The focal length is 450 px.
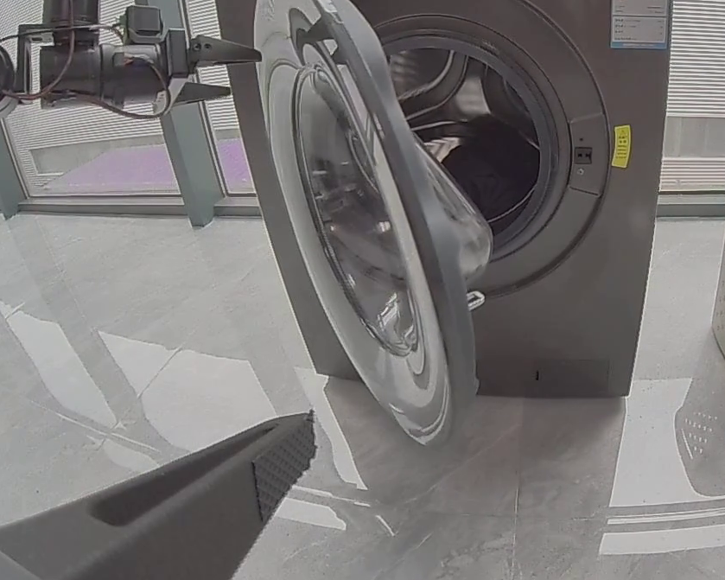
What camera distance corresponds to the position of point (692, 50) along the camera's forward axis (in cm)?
85.8

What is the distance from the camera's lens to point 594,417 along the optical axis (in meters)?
0.699

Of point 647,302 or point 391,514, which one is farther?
point 647,302

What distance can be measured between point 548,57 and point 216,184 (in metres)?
1.475

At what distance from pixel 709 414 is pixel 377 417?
0.586 metres

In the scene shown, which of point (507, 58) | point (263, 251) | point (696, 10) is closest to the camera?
point (507, 58)

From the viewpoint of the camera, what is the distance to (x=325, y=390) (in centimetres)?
91.3

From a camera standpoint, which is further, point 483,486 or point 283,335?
point 283,335

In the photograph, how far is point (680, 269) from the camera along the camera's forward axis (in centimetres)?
92.7

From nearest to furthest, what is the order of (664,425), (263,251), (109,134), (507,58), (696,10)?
(507,58) < (664,425) < (696,10) < (263,251) < (109,134)

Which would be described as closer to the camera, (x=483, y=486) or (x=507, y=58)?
(x=507, y=58)

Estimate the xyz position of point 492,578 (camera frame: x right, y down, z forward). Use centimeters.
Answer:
(14.6, 39.6, 55.2)

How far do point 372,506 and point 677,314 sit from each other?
2.367 feet

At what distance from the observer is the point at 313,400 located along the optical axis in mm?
895

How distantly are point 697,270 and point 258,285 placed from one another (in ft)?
3.787

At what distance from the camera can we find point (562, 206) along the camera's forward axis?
20.78 inches

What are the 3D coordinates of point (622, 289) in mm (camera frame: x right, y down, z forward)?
(358, 10, 562)

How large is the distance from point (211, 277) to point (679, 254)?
131.2cm

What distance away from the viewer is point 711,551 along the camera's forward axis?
0.459 m

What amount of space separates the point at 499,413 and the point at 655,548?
13.33 inches

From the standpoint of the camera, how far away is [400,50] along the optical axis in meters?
0.492

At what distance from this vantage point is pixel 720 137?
97.1cm

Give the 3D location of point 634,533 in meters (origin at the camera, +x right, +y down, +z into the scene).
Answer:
(0.345, 0.363, 0.525)
